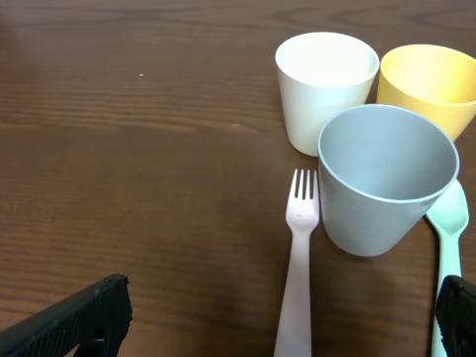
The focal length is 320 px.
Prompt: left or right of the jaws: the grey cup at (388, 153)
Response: right

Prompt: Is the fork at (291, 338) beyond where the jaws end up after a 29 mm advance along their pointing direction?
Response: yes

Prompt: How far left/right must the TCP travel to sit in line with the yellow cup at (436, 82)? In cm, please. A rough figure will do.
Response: 13 right

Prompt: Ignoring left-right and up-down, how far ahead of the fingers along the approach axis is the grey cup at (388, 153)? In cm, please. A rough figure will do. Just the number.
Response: 13

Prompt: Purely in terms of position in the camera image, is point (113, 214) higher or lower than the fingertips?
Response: higher

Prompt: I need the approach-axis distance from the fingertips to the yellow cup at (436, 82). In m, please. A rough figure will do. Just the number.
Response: 0.20

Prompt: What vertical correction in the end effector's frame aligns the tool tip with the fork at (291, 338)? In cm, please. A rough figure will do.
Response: 10 down

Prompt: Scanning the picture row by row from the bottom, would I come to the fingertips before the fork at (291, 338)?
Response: no

